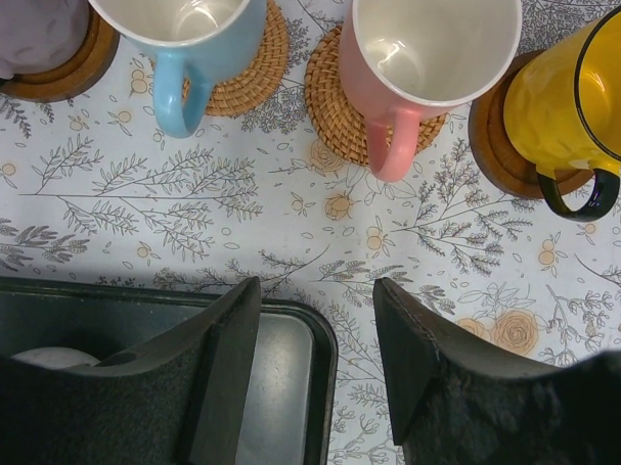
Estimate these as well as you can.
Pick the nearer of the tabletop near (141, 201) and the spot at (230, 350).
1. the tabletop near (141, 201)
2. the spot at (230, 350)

2

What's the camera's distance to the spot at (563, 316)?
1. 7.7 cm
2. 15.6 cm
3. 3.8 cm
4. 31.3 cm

4

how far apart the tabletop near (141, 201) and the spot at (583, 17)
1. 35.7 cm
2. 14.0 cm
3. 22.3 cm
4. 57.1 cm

1

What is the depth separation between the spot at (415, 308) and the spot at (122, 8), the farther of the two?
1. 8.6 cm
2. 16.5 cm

1

